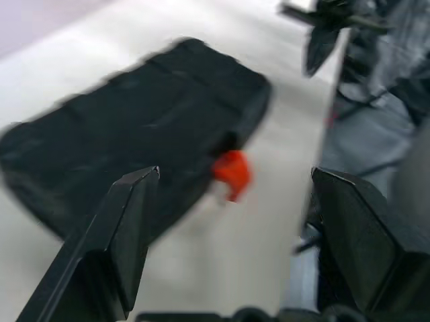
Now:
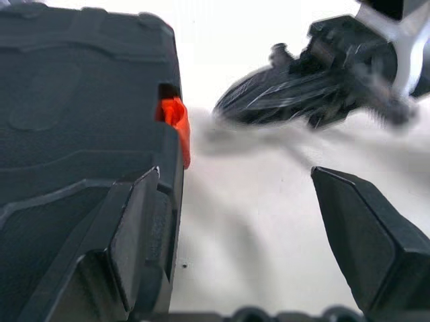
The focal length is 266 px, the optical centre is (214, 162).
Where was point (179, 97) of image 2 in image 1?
moved
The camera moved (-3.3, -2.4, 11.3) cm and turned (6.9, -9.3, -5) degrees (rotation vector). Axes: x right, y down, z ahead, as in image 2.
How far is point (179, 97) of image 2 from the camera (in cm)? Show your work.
Same point in image 1: it moved, so can't triangulate
Depth ≈ 15.7 cm
